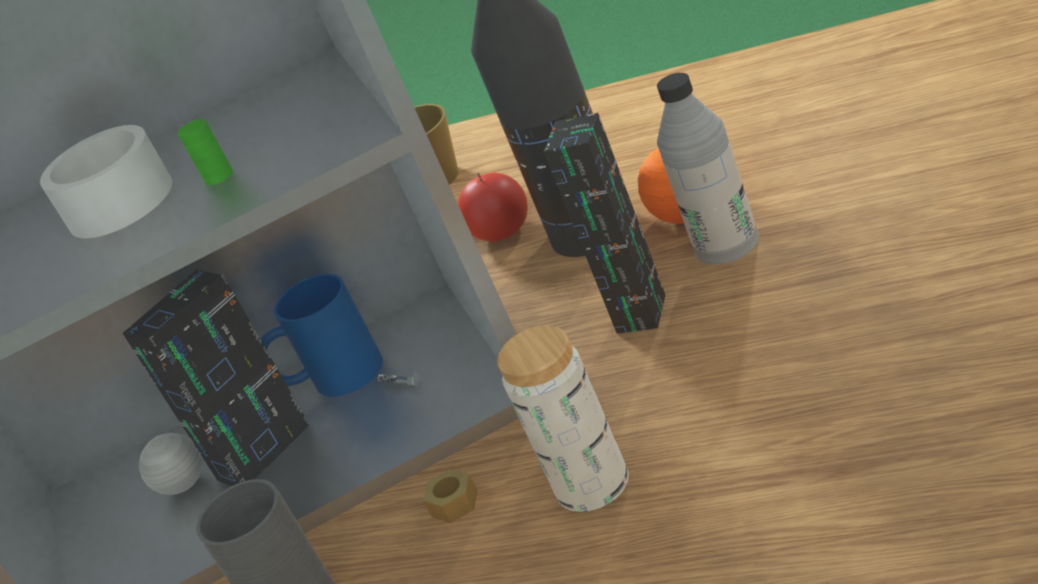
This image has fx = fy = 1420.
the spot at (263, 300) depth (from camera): 1.39 m
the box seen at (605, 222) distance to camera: 1.23 m
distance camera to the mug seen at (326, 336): 1.32 m
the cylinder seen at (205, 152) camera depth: 1.14 m
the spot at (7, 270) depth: 1.16 m
